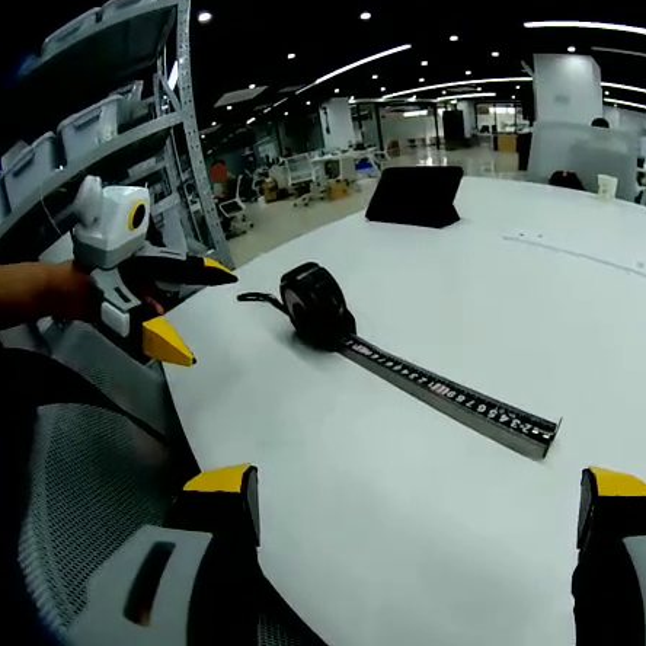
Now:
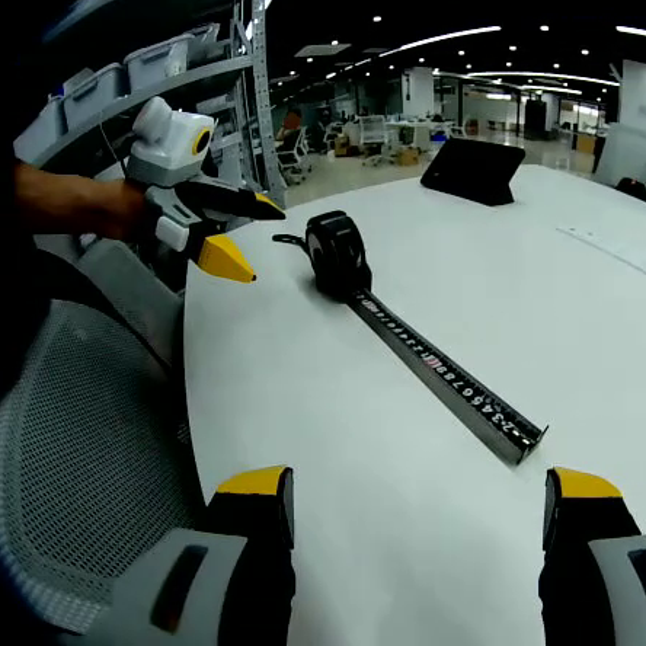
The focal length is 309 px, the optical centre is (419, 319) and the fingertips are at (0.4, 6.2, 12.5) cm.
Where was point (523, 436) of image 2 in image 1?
[543, 433]
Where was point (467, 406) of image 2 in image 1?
[485, 421]
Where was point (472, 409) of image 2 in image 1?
[490, 422]
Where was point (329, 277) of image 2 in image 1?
[313, 329]
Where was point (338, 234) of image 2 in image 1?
[317, 287]
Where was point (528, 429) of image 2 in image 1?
[545, 426]
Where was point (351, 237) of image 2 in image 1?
[330, 287]
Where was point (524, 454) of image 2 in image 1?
[548, 447]
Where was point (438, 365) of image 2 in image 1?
[447, 391]
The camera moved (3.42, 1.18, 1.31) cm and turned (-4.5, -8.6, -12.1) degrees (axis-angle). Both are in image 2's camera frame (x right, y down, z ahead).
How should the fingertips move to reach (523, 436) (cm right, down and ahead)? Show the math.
Match in image 1: (543, 433)
Lens distortion: noticeable, but triangulation still works here
Without the rotation = (543, 433) rotated by (4.5, 8.6, 12.1) degrees = (570, 442)
Disparity in x = 570 - 523 = 47 px
Pixels from centre = 570 - 419 = 151 px
Depth = (focal length · move right - pixels from centre · move ahead) / disparity = (309 · 3.42 - 151 · 1.31) / 47 = (1056.78 - 197.81) / 47 = 858.97 / 47 = 18.3 cm
Right of the camera ≈ 6.8 cm
Down from the camera ≈ 7.6 cm
Offset = (right, down, depth) - fingertips = (6.8, 7.6, 18.3) - (0.4, 6.2, 12.5) = (6.4, 1.4, 5.8) cm
If I closed now, would that point be between the fingertips? no
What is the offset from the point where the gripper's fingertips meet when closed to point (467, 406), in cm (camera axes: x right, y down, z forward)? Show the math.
Match in image 1: (485, 421)
Lens distortion: small
Without the rotation = (485, 421) rotated by (4.5, 8.6, 12.1) degrees = (512, 415)
Disparity in x = 512 - 467 = 45 px
Pixels from centre = 512 - 419 = 93 px
Depth = (focal length · move right - pixels from centre · move ahead) / disparity = (309 · 3.42 - 93 · 1.31) / 45 = (1056.78 - 121.83) / 45 = 934.95 / 45 = 20.8 cm
Right of the camera ≈ 3.4 cm
Down from the camera ≈ 6.1 cm
Offset = (right, down, depth) - fingertips = (3.4, 6.1, 20.8) - (0.4, 6.2, 12.5) = (3.0, -0.1, 8.3) cm
If I closed now, would that point be between the fingertips? no
